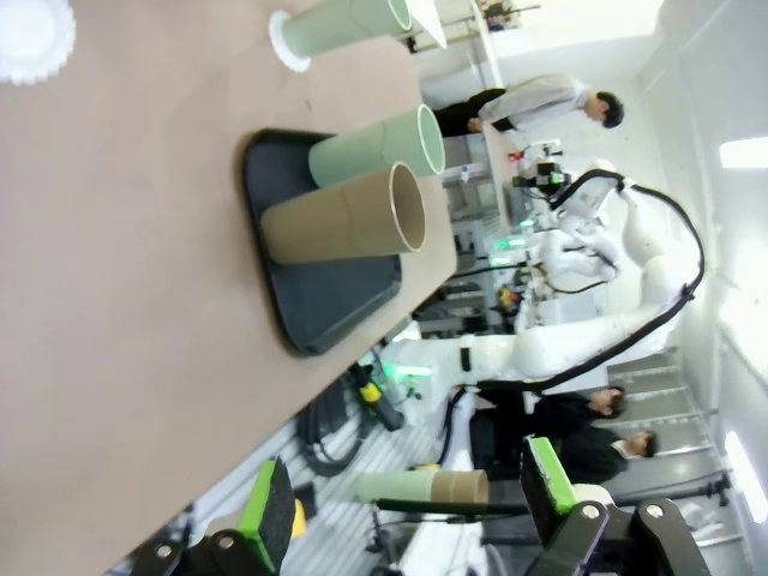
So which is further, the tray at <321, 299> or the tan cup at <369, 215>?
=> The tray
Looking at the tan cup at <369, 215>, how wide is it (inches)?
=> Approximately 2.8 in
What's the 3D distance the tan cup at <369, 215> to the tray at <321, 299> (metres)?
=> Approximately 0.184 m
